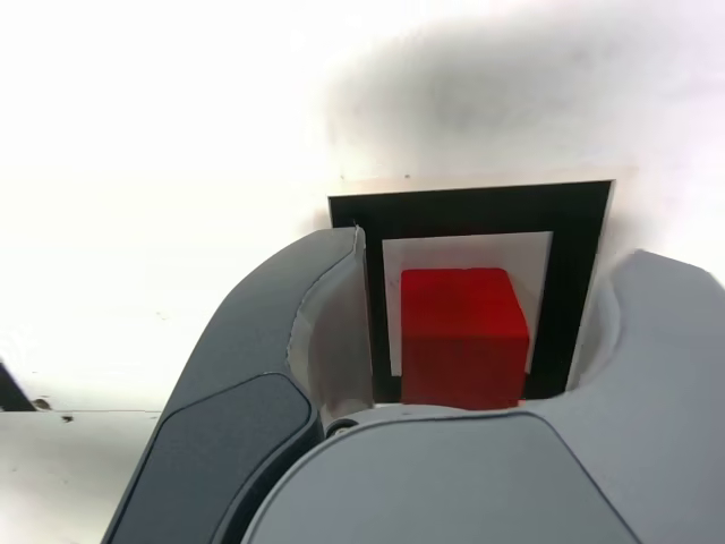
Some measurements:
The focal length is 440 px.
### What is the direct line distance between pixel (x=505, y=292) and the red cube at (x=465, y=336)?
2.7 centimeters.

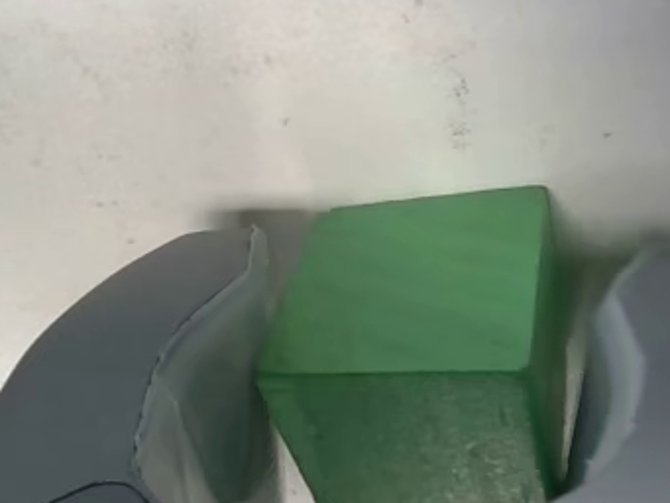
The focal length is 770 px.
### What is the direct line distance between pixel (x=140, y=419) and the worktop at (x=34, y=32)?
7.8 centimeters.

